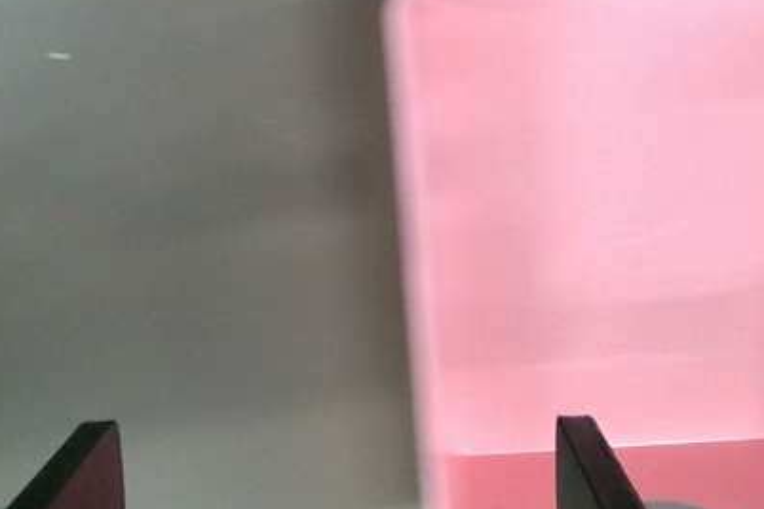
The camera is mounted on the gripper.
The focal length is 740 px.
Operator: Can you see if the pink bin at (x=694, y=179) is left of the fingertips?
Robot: no
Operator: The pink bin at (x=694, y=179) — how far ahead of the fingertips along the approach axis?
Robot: About 9.3 inches.
